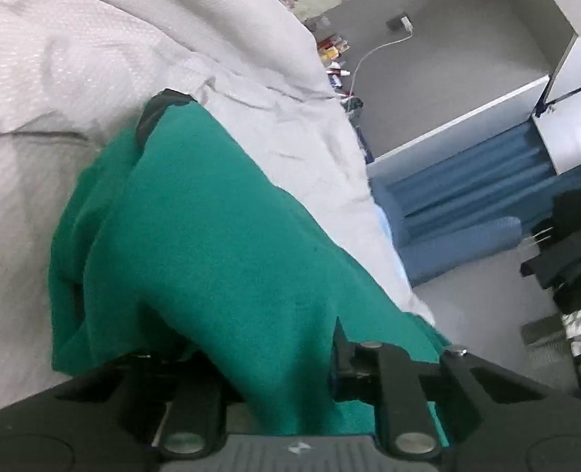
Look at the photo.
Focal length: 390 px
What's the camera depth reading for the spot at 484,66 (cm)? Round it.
About 126 cm from the camera.
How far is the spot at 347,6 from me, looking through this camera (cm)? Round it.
Somewhere near 114 cm.
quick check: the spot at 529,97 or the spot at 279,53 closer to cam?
It looks like the spot at 279,53 is nearer.
